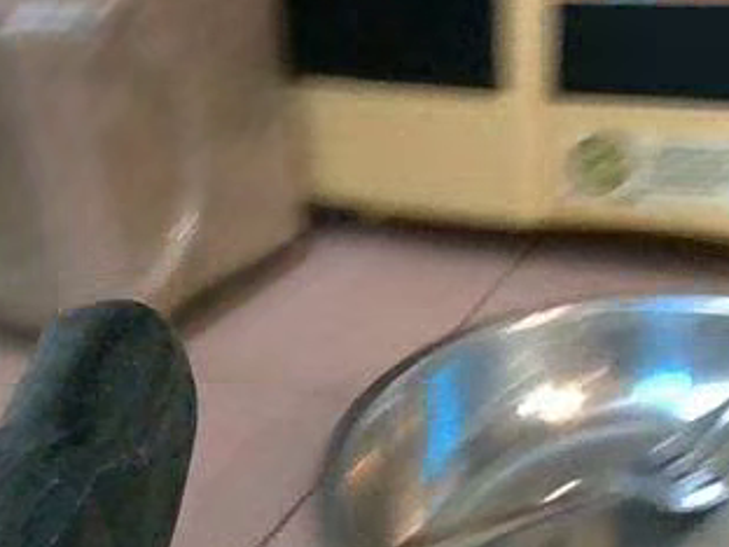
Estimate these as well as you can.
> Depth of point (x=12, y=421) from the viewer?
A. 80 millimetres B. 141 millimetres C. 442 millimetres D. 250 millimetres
A
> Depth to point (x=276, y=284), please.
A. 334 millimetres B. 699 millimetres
A
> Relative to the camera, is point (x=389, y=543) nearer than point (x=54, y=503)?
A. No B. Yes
A
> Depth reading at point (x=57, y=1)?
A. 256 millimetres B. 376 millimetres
A
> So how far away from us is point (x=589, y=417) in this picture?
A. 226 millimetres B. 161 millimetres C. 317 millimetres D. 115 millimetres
A
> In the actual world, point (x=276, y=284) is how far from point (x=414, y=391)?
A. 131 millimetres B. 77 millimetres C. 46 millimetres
A
